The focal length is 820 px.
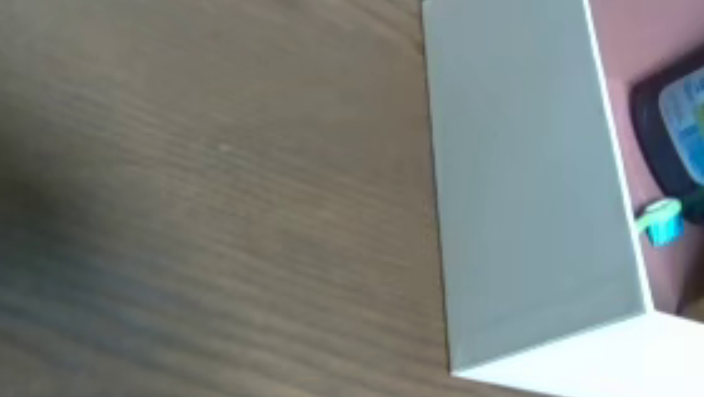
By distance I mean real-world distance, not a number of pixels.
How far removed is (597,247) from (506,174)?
0.183 feet

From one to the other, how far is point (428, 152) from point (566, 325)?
4.46 inches

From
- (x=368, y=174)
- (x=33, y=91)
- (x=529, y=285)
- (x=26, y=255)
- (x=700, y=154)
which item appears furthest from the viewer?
(x=700, y=154)

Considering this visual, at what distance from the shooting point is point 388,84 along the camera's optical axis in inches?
15.03

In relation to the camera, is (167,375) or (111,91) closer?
(167,375)

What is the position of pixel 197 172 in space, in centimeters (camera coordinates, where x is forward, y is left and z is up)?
(30.3, 5.9, 1.0)

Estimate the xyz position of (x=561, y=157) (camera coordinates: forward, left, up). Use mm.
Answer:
(307, -73, 15)

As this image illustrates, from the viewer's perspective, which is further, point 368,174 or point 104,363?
point 368,174

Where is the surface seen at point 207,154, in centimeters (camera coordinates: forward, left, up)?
(30.9, 5.6, 1.7)

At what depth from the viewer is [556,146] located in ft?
1.018

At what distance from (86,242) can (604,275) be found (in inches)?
6.70

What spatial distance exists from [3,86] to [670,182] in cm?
33.7

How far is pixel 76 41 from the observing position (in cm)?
29.4

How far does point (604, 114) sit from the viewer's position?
296 millimetres

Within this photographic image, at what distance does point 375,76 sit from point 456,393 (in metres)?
0.142

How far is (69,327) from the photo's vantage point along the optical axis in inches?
9.92

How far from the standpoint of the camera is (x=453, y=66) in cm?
37.8

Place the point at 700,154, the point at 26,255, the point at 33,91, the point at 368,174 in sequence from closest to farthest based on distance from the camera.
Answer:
1. the point at 26,255
2. the point at 33,91
3. the point at 368,174
4. the point at 700,154

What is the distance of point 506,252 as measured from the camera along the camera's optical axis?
0.321 m

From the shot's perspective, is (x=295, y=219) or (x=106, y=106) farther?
(x=295, y=219)

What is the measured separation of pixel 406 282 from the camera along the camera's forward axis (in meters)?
0.341

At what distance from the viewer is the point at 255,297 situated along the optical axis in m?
0.297

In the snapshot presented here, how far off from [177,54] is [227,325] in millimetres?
111
